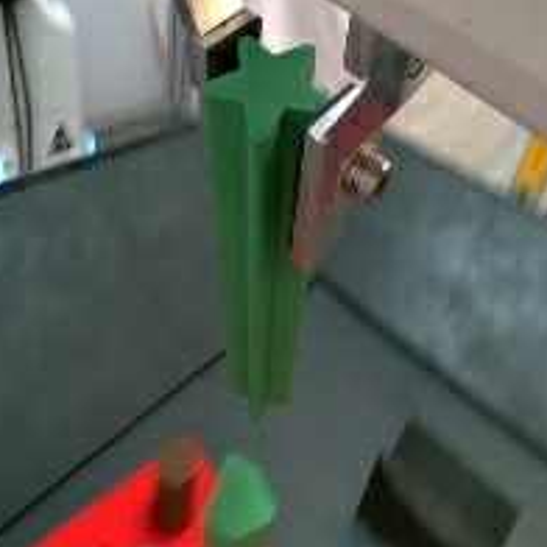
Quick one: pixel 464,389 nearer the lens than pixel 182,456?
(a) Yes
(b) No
b

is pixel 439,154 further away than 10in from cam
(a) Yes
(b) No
a

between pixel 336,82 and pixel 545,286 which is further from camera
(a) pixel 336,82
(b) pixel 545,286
a

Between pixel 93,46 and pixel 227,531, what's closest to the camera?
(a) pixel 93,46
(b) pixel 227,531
b

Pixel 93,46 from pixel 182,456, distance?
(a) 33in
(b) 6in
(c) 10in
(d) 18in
a

